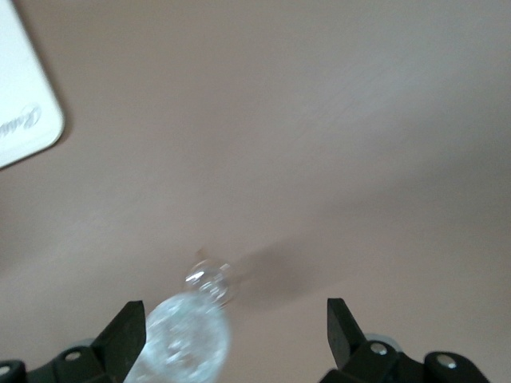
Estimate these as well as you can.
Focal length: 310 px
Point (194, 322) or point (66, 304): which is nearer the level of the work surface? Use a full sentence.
Of point (194, 322) and point (66, 304), point (66, 304) is lower.
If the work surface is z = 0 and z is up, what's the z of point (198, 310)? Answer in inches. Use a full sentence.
Point (198, 310) is 5.3 in above the work surface.
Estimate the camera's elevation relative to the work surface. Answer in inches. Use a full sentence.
The camera is 16.2 in above the work surface.
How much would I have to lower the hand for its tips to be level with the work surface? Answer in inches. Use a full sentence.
To bring its tips level with the work surface, the hand must descend 9.9 in.
